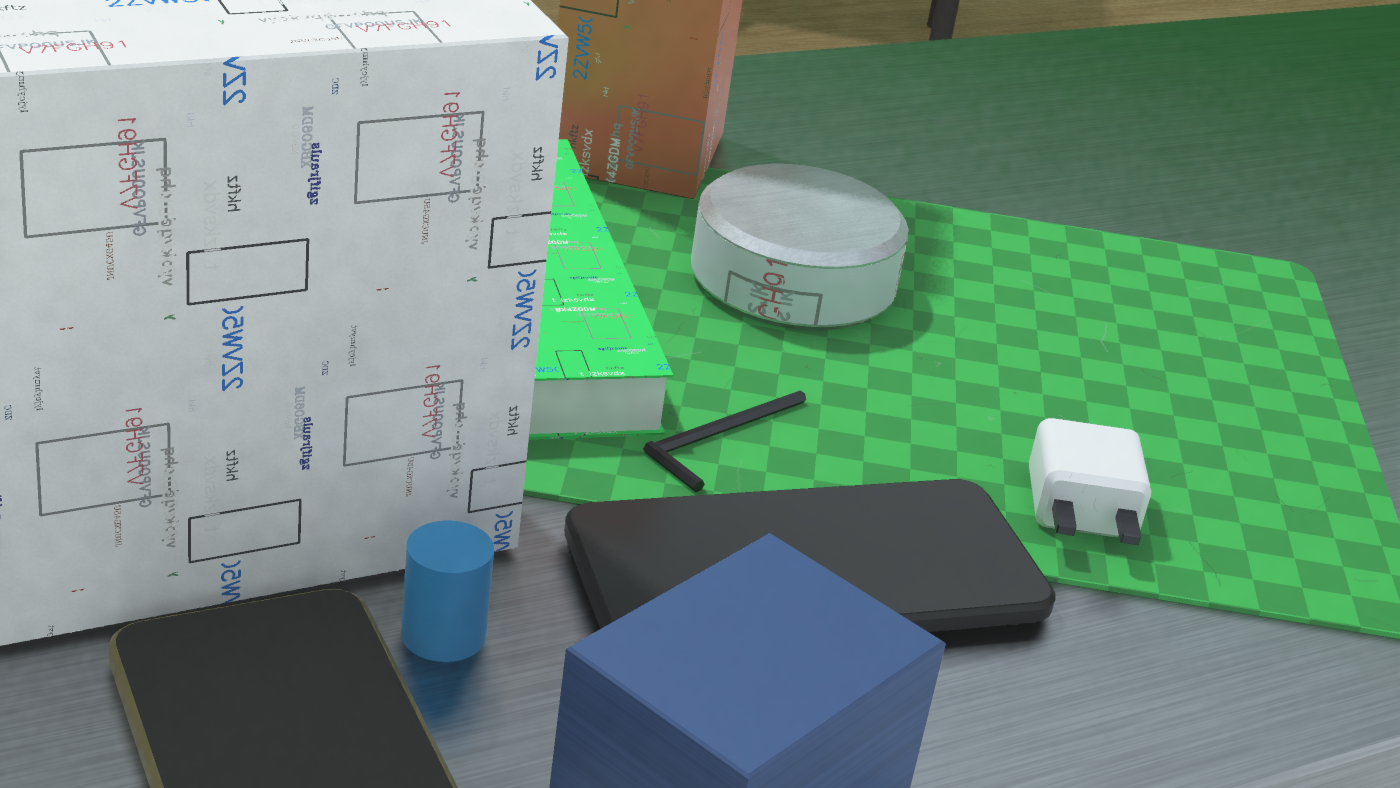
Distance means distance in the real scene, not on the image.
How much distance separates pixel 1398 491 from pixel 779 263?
9.72 inches

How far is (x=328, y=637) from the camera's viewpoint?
58.8cm

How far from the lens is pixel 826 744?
1.683 ft

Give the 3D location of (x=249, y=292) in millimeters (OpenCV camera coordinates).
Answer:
(-123, -28, 551)

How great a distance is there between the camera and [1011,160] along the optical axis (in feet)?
3.153

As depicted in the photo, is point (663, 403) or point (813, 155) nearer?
point (663, 403)

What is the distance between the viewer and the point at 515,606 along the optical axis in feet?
2.050

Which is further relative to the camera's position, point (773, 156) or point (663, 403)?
point (773, 156)

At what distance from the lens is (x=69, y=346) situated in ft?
1.754

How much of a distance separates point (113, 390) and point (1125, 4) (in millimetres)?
2785

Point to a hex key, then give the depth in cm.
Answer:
[711, 430], 71.5 cm

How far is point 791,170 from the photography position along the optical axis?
0.833 metres

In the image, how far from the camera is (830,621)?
0.543 m

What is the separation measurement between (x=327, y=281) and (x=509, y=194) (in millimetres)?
57

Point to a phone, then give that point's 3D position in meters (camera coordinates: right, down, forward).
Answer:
(849,530), at (0.049, 0.045, 0.665)

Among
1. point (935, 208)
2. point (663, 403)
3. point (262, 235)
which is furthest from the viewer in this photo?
point (935, 208)

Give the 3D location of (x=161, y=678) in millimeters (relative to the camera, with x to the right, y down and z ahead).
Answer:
(-151, 80, 564)

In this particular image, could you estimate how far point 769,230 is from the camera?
30.85 inches

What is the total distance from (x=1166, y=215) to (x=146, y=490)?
53.0 cm
